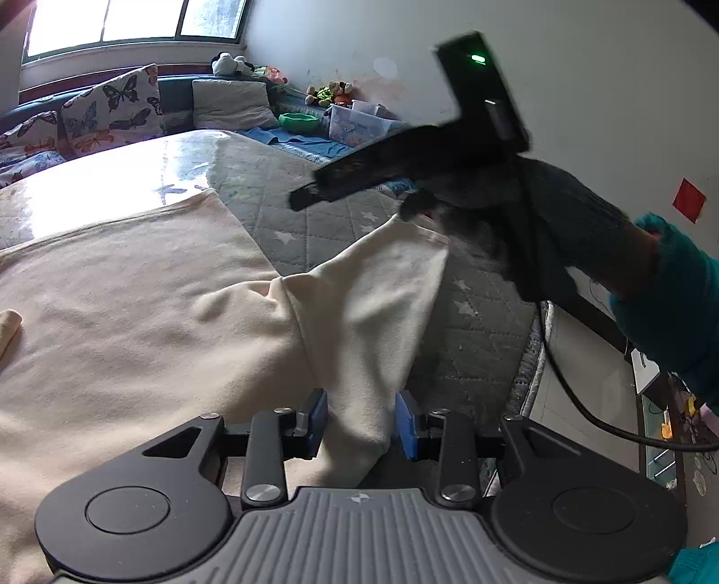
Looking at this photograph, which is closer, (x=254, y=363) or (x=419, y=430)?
(x=419, y=430)

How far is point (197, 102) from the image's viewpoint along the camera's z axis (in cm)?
162.4

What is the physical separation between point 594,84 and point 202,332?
2.150m

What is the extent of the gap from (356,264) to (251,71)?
2523 mm

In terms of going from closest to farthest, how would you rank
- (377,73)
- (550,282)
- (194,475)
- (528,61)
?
(194,475) < (550,282) < (528,61) < (377,73)

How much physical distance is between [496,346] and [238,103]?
2303 mm

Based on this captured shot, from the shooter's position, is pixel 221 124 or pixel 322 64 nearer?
pixel 221 124

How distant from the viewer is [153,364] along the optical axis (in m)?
0.161

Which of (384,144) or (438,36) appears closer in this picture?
(384,144)

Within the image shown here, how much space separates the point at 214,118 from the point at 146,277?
81.92 inches

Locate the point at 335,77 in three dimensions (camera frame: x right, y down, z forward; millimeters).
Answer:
(-204, -1754, 2002)

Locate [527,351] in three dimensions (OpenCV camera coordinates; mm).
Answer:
(148, 31, 278)

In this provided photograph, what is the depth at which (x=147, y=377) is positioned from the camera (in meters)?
0.152

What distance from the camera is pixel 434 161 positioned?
0.183 meters

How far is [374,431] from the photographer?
0.159 m

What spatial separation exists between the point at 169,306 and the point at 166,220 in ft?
0.409

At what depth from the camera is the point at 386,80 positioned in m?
1.837

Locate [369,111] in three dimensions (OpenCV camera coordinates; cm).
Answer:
(3.9, -128.0, 181.1)

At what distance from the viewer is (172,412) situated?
0.141m

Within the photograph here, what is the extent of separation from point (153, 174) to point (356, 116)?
178.5cm

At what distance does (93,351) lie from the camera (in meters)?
0.152

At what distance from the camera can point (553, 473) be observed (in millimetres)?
62

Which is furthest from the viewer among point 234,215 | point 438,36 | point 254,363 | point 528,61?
point 438,36
